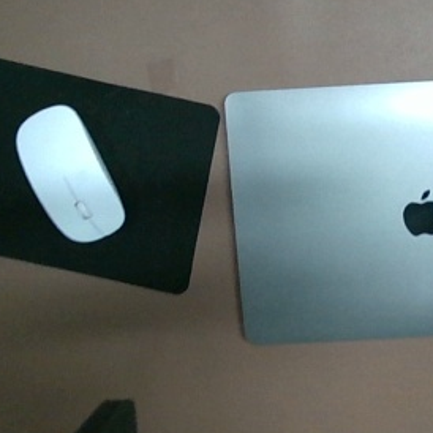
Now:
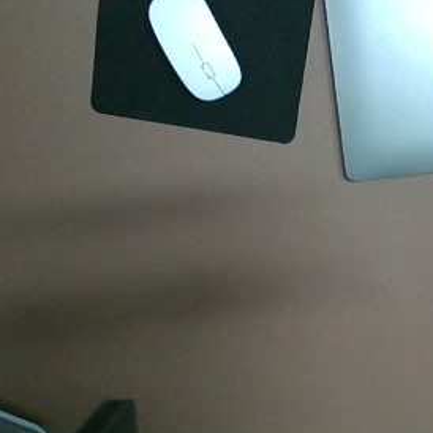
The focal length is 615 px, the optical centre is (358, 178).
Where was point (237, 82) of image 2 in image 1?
[120, 223]
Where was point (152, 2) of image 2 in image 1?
[21, 126]
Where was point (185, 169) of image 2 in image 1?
[55, 318]
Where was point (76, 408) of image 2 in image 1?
out of view
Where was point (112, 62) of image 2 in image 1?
out of view
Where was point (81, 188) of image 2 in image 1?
out of view
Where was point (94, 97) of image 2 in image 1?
out of view
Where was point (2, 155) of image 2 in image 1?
out of view
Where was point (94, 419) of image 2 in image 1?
on the gripper
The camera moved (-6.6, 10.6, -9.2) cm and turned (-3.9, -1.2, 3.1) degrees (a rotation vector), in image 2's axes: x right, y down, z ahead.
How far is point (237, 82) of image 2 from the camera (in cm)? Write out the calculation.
Match in image 1: (120, 223)
Lens distortion: small
With the camera's turn undone = (120, 223) rotated by (3.9, 1.2, -3.1) degrees = (137, 193)
Parallax in y = 193 - 82 = 111 px
Pixels from centre = 193 - 178 = 15 px
Depth = (focal length × move down - pixels from centre × move ahead) / parallax = (615 × 10.6 - 15 × (-9.2)) / 111 = (6519 - (-138)) / 111 = 6657 / 111 = 60.0 cm
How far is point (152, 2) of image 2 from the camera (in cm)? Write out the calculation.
Match in image 1: (21, 126)
Lens distortion: small
With the camera's turn undone = (21, 126) rotated by (3.9, 1.2, -3.1) degrees = (32, 102)
Parallax in x = 32 - 152 = -120 px
Pixels from centre = 32 - 358 = -326 px
Depth = (focal length × move right - pixels from centre × move ahead) / parallax = (615 × (-6.6) - (-326) × (-9.2)) / (-120) = (-4059 - 2999.2) / (-120) = -7058.2 / (-120) = 58.8 cm
